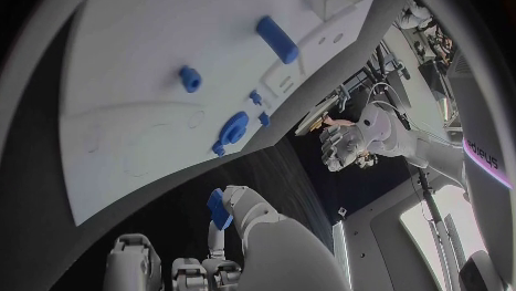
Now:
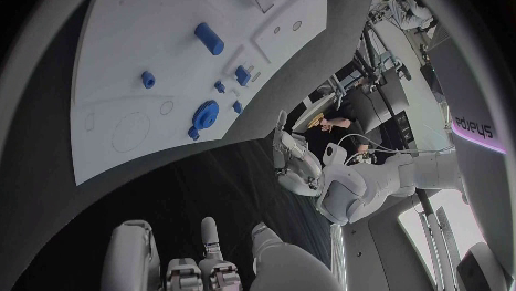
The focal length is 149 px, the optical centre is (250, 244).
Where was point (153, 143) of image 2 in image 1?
[174, 162]
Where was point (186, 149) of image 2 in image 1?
[205, 165]
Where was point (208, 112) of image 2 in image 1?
[238, 125]
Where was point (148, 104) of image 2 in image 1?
[177, 114]
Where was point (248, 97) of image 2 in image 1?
[274, 108]
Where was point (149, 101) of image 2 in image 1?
[178, 110]
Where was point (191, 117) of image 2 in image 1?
[219, 131]
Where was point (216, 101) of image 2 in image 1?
[246, 112]
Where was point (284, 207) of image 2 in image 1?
[290, 213]
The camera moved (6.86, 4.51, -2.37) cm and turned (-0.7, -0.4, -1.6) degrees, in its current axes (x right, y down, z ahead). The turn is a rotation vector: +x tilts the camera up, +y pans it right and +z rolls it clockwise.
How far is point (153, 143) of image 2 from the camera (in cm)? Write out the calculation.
Same point in image 1: (174, 162)
Lens distortion: too large to triangulate
Depth ≈ 20.9 cm
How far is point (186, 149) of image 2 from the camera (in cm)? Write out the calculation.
Same point in image 1: (205, 165)
Lens distortion: too large to triangulate
Depth ≈ 32.5 cm
